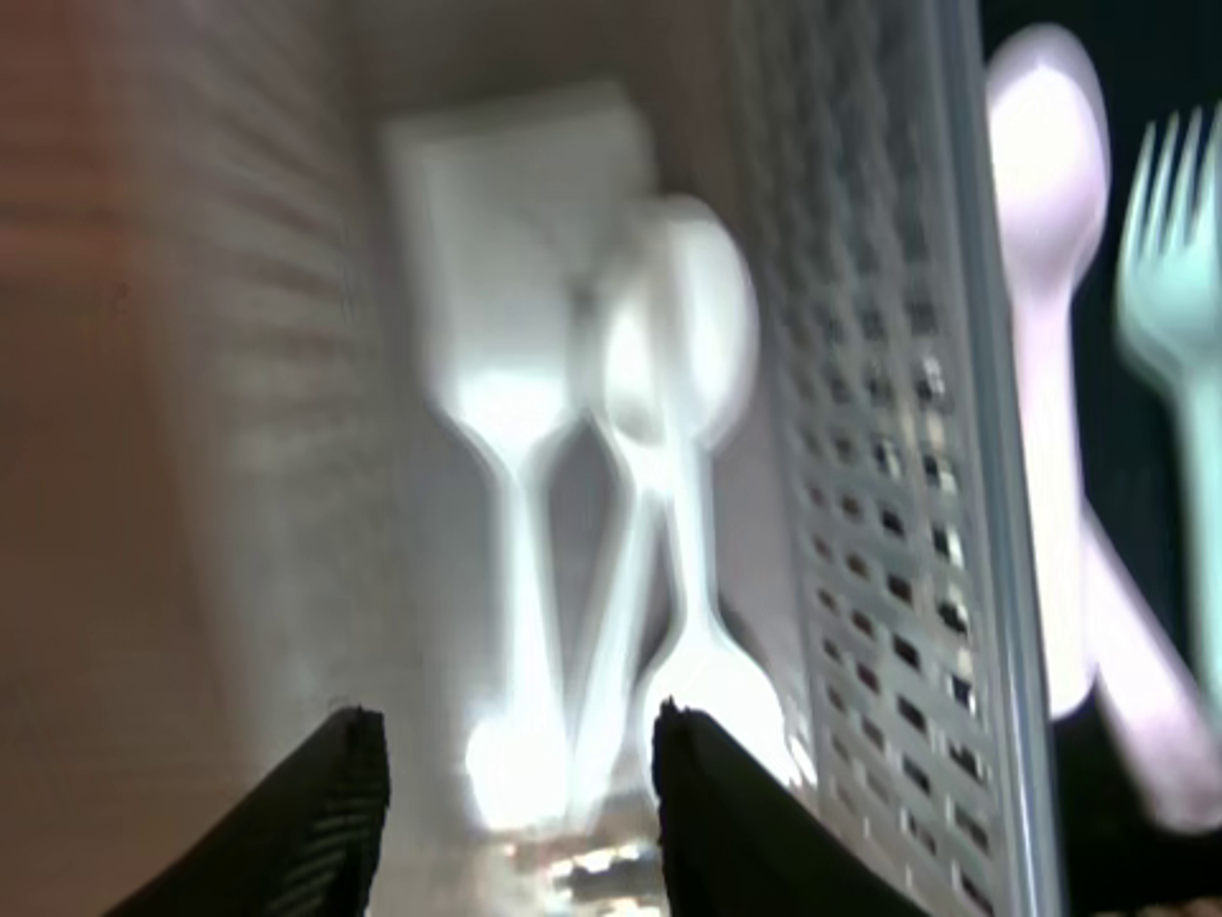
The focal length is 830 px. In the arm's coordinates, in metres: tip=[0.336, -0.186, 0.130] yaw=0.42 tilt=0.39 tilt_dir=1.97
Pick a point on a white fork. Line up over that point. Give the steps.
White fork: pixel (1179, 294)
Going straight down, the gripper lands at: (502, 545)
Error right in the picture ≈ 0.174 m
Error up in the picture ≈ 0.069 m
Picture right, in the arm's axes = (cos(yaw), sin(yaw)) = (cos(0.42), sin(0.42)) = (0.913, 0.408)
Picture up, in the arm's axes = (-sin(yaw), cos(yaw)) = (-0.408, 0.913)
Move = error right · picture right + error up · picture up = 0.174 · (0.913, 0.408) + 0.069 · (-0.408, 0.913) = (0.131, 0.134) m
Goal = tip + move = (0.336, -0.186) + (0.131, 0.134) = (0.467, -0.052) m
Length of the move = √(0.131² + 0.134²) = 0.187 m
Already lined up (within 0.02 m)? 0.187 ≥ 0.02, so no
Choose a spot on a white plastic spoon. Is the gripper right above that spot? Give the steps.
White plastic spoon: pixel (1050, 136)
Going straight down, the gripper lands at: (502, 545)
Error right in the picture ≈ 0.137 m
Error up in the picture ≈ 0.109 m
Picture right, in the arm's axes = (cos(yaw), sin(yaw)) = (cos(0.42), sin(0.42)) = (0.913, 0.408)
Picture up, in the arm's axes = (-sin(yaw), cos(yaw)) = (-0.408, 0.913)
Move = error right · picture right + error up · picture up = 0.137 · (0.913, 0.408) + 0.109 · (-0.408, 0.913) = (0.081, 0.155) m
Goal = tip + move = (0.336, -0.186) + (0.081, 0.155) = (0.417, -0.031) m
Length of the move = √(0.081² + 0.155²) = 0.175 m
Lined up (within 0.02 m)? 0.175 ≥ 0.02, so no
